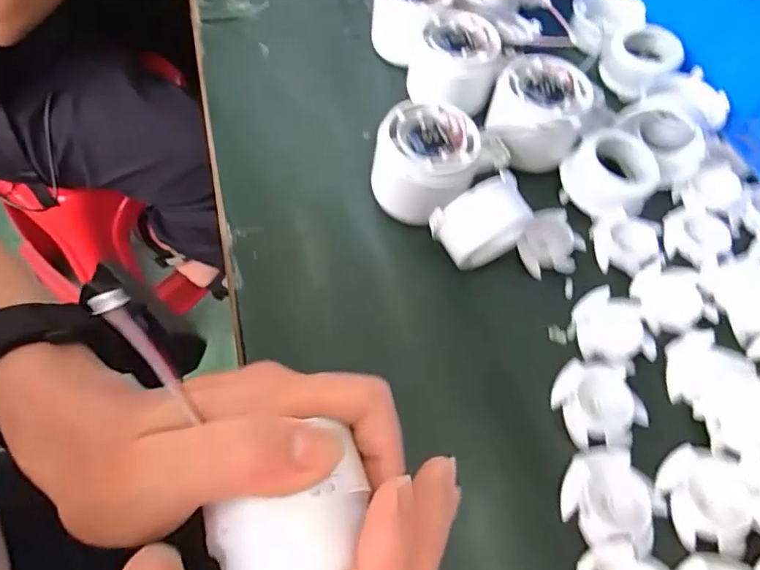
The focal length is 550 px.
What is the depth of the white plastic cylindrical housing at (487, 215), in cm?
30.2
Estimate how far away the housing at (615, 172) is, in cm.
34.1
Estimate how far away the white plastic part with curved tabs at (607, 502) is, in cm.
24.2
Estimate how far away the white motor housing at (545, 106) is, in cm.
35.3
